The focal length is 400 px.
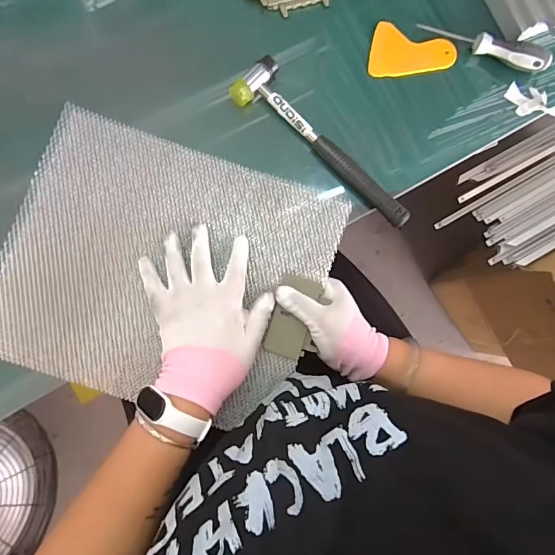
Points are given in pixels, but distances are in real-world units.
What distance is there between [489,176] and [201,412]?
58.6cm

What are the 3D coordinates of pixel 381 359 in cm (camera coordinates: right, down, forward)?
(10.4, 8.2, 40.7)

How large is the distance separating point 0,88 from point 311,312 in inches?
22.71

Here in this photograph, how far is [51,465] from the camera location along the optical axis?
40.19 inches

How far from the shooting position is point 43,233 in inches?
16.63

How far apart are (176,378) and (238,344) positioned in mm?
66

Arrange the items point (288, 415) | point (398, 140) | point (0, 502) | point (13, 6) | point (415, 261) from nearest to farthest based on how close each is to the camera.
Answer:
point (288, 415), point (13, 6), point (398, 140), point (0, 502), point (415, 261)

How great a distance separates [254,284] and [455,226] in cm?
80.6

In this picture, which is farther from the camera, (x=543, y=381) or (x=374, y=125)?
(x=374, y=125)

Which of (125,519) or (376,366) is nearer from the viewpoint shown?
(125,519)

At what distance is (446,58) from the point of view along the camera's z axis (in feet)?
1.528

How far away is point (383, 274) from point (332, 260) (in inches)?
32.98

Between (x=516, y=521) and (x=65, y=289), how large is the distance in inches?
17.14

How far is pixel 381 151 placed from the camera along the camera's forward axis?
2.748 ft

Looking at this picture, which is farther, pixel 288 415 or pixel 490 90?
pixel 490 90

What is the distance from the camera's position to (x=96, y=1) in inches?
39.72

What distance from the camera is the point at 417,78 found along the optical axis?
63.8 centimetres

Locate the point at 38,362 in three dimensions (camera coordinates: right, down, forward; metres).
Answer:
(-0.248, 0.088, 0.415)

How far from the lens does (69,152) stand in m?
0.425

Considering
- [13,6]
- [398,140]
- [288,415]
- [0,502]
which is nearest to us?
[288,415]

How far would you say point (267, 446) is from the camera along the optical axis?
296 mm

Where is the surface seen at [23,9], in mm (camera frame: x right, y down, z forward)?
(-364, -383, 546)

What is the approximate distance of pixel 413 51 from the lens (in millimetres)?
468
